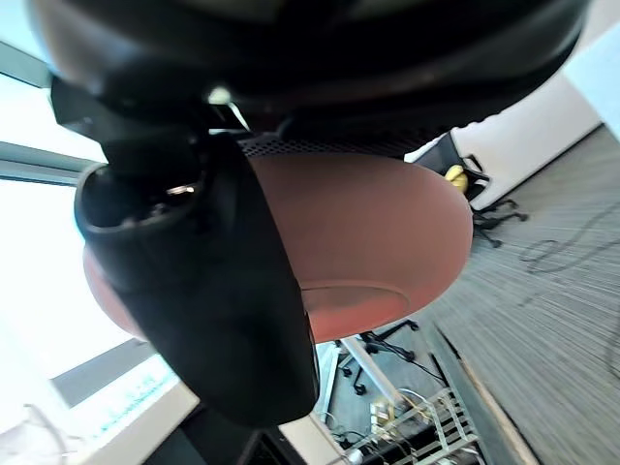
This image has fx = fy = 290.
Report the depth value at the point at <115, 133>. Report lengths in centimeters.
5.0 centimeters or so.
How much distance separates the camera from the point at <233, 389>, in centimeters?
Roughly 6.7 centimeters from the viewpoint.
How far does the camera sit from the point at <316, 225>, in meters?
The depth is 0.076 meters.
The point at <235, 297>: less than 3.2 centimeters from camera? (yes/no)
No
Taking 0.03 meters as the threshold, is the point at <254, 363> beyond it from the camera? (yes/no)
Yes
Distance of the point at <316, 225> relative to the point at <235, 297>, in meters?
The distance is about 0.028 meters.
